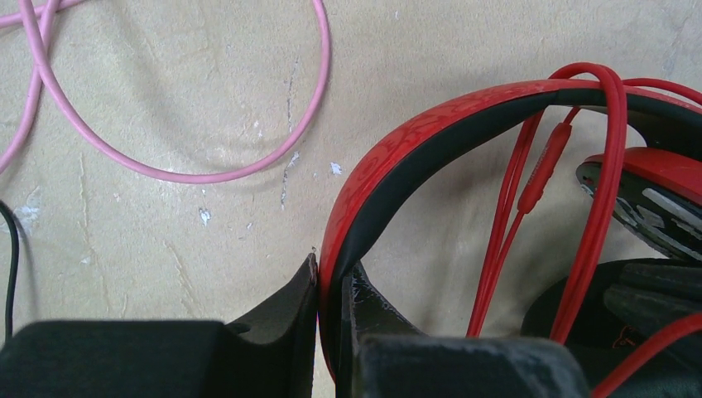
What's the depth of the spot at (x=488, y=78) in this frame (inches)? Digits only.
7.2
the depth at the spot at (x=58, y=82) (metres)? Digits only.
0.166
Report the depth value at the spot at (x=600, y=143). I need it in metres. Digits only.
0.194
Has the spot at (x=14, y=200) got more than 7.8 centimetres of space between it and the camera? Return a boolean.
True
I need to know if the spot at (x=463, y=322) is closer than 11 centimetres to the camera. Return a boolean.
False
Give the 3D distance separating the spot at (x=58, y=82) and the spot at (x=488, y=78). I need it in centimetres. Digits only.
21.0
